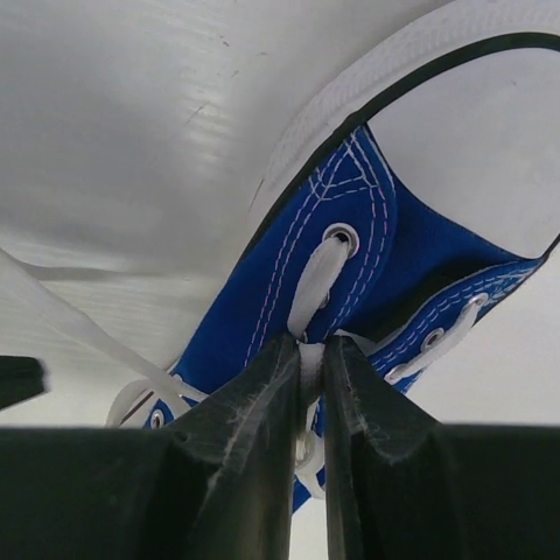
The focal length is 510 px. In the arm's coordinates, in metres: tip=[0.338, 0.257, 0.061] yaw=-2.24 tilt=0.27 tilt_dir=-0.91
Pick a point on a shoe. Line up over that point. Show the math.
Shoe: at (441, 158)
Going straight down, the gripper lands at: (310, 339)
Error right in the picture ≈ 0.032 m
Error up in the picture ≈ 0.055 m
Picture right, in the arm's axes = (cos(yaw), sin(yaw)) = (cos(-2.24), sin(-2.24)) = (-0.620, -0.784)
Picture up, in the arm's axes = (-sin(yaw), cos(yaw)) = (0.784, -0.620)
Move = error right × picture right + error up × picture up = 0.032 × (-0.620, -0.784) + 0.055 × (0.784, -0.620) = (0.023, -0.059) m
Goal = tip + move = (0.338, 0.257) + (0.023, -0.059) = (0.361, 0.198) m
Distance to move = √(0.023² + (-0.059)²) = 0.063 m
Lined up already (within 0.02 m)? 0.063 ≥ 0.02, so no
